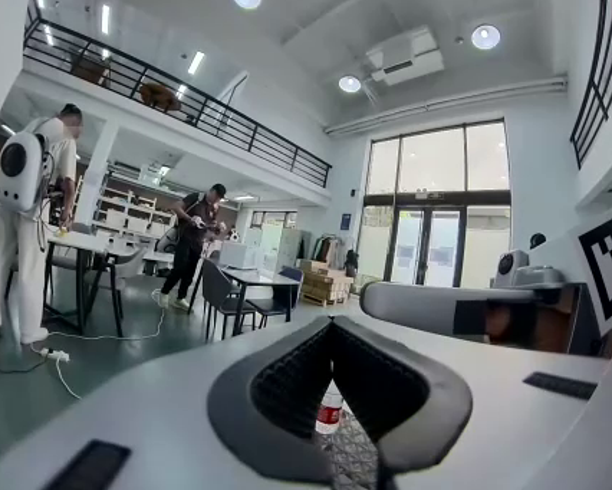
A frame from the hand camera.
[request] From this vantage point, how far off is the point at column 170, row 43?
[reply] About 350 centimetres
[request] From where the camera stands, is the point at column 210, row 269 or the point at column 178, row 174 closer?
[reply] The point at column 210, row 269
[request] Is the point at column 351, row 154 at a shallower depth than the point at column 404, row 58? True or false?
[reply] False
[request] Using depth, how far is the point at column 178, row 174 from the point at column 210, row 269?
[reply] About 482 centimetres
